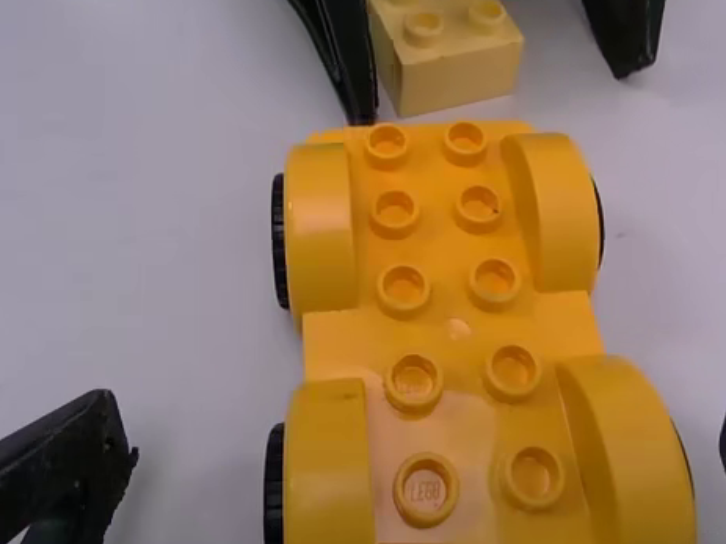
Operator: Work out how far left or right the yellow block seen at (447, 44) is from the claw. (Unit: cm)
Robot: 0.5 cm right
